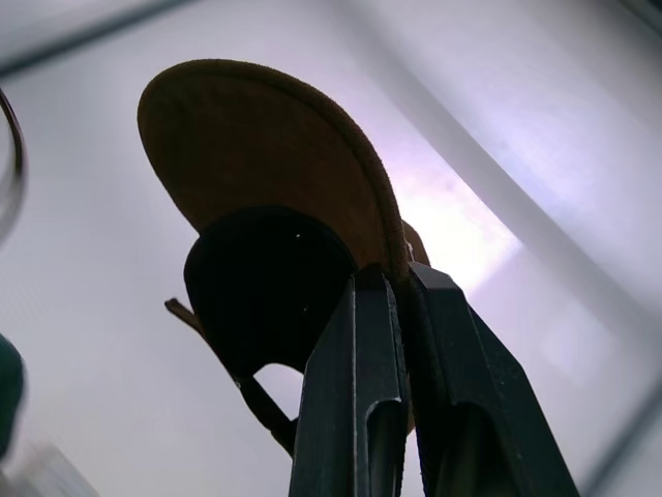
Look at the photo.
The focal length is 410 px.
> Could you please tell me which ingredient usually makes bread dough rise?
Yeast
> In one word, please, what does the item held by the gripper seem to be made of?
Fabric
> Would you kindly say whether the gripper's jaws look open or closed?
Closed, or nearly so
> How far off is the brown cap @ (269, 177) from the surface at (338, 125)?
4.9 cm
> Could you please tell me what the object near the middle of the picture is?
It is a brown baseball-style cap with a curved brim.
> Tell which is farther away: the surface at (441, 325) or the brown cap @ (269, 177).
The brown cap @ (269, 177)
